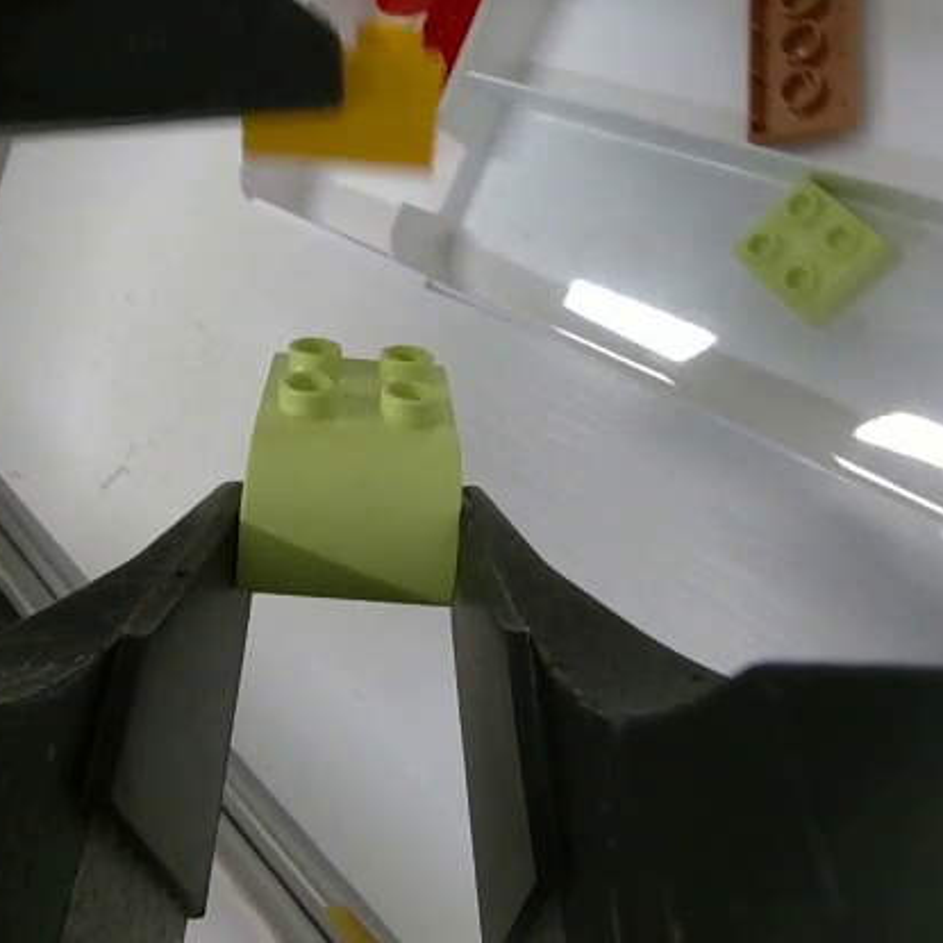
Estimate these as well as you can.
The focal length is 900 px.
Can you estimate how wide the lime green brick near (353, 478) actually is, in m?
That'd be about 0.031m.

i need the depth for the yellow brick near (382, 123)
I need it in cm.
It's 14.4cm away.

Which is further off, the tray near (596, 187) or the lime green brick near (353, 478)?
I'd go with the tray.

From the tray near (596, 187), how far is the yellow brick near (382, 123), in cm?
My estimate is 21.5cm.

